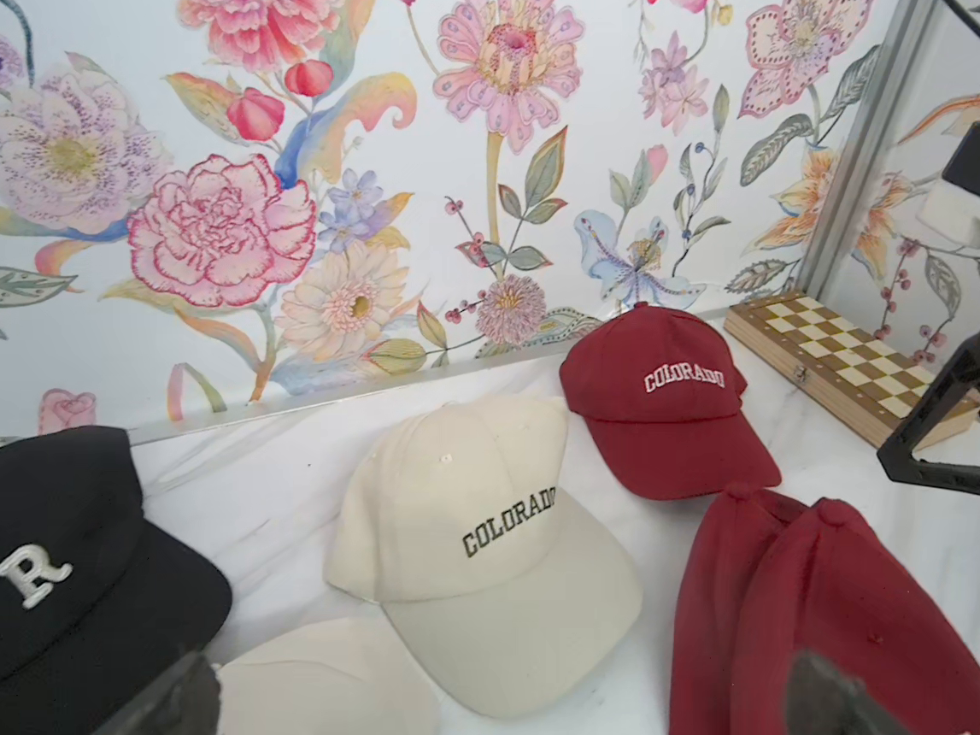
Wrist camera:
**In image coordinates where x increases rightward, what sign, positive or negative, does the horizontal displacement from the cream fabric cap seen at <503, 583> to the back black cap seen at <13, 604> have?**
negative

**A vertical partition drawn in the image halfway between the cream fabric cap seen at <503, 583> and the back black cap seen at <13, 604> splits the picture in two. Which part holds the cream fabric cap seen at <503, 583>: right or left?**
right

